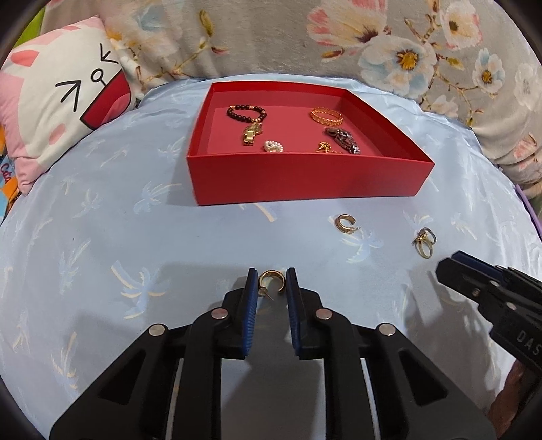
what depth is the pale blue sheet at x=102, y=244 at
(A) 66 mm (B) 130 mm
B
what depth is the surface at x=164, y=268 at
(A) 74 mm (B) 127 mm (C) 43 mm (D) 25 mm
B
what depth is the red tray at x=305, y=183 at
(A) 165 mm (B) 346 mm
A
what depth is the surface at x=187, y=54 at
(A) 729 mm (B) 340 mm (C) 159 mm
B
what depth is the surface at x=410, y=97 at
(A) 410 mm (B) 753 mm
A
